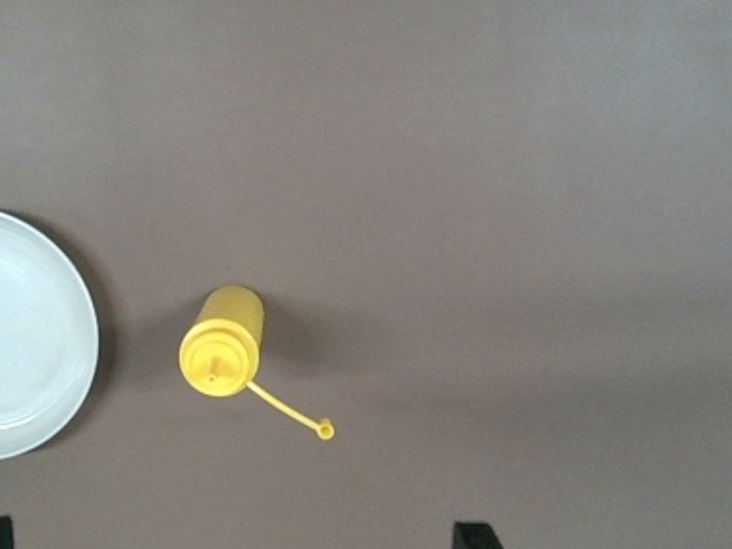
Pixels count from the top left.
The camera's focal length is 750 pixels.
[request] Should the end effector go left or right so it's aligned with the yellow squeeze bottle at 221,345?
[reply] Left.
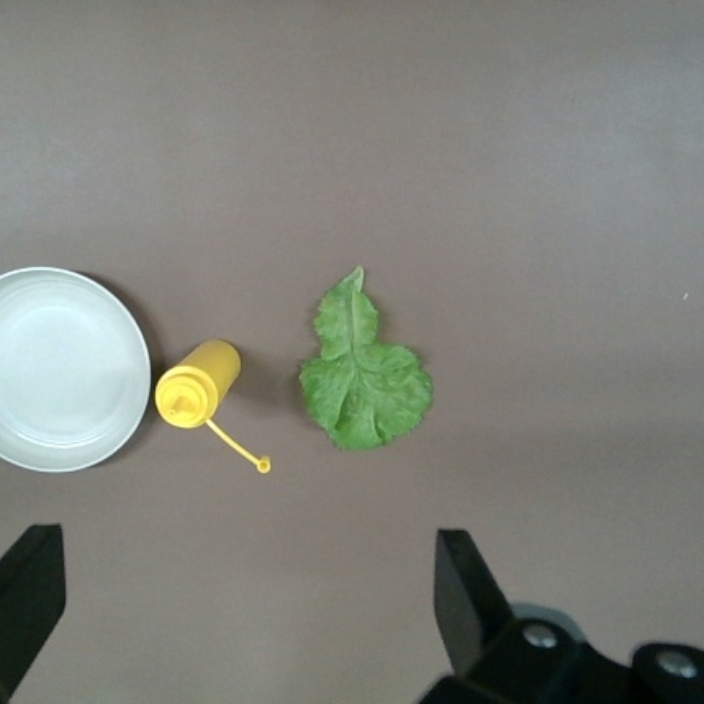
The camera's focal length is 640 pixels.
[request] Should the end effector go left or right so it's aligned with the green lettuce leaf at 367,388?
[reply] Right.
